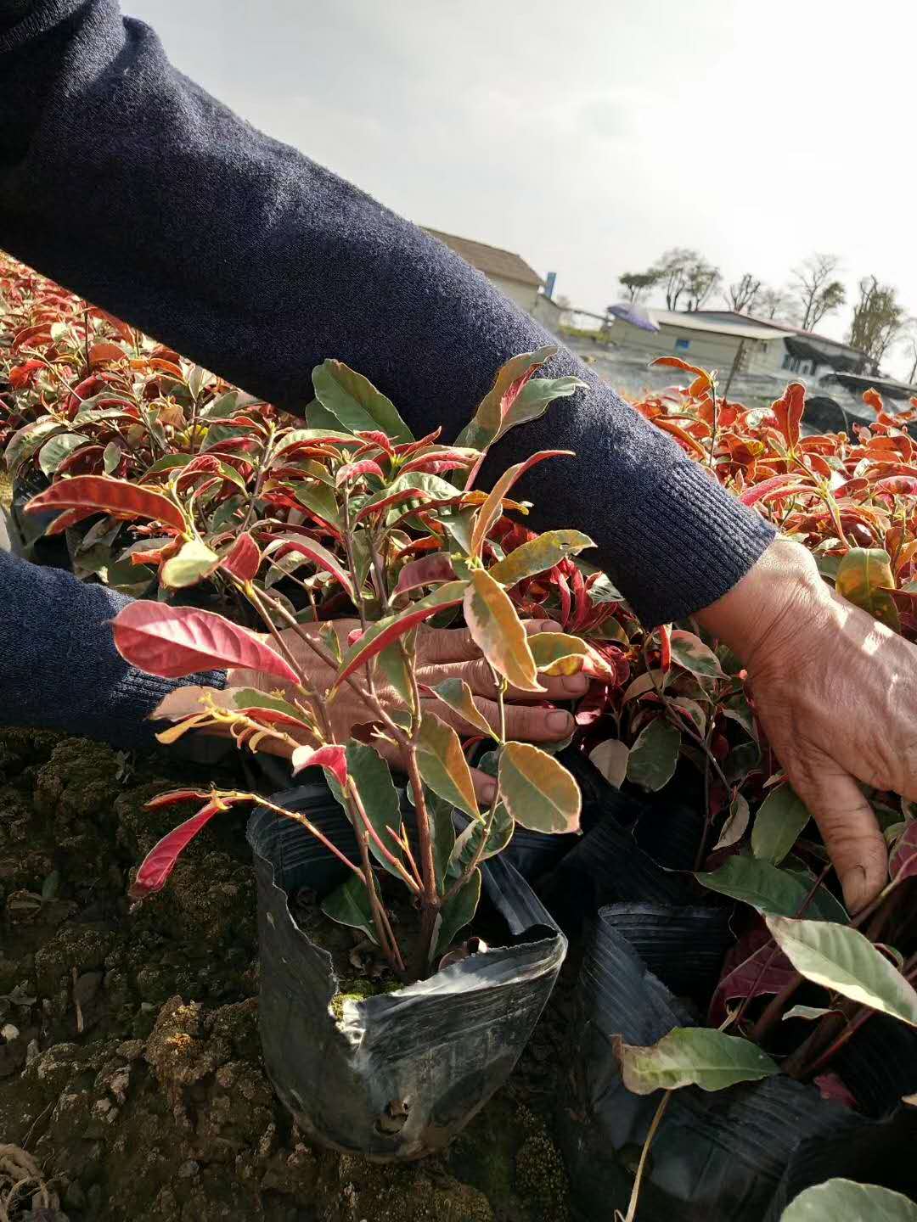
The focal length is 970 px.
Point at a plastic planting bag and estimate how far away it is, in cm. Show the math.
Position in the image: (406, 1028)
Endpoints: (249, 822), (475, 1108)
Apparent size = sqrt((475 - 249)^2 + (1108 - 822)^2) = 365 px
True size ≈ 18.1 cm
Distance = focal length * true size / apparent size = 970 * 18.1 / 365 = 48.1 cm
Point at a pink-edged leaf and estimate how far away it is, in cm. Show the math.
Position in the image: (191, 643)
Endpoints: (113, 626), (291, 667)
Apparent size = sqrt((291 - 113)^2 + (667 - 626)^2) = 183 px
True size ≈ 6.8 cm
Distance = focal length * true size / apparent size = 970 * 6.8 / 183 = 36.0 cm
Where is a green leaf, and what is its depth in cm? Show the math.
Position in the image: (692, 1061)
Endpoints: (621, 1064), (774, 1061)
Apparent size = sqrt((774 - 621)^2 + (1064 - 1061)^2) = 153 px
True size ≈ 7.2 cm
Distance = focal length * true size / apparent size = 970 * 7.2 / 153 = 45.6 cm
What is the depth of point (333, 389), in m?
0.537
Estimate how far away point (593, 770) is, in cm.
64.4
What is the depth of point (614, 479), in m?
0.592
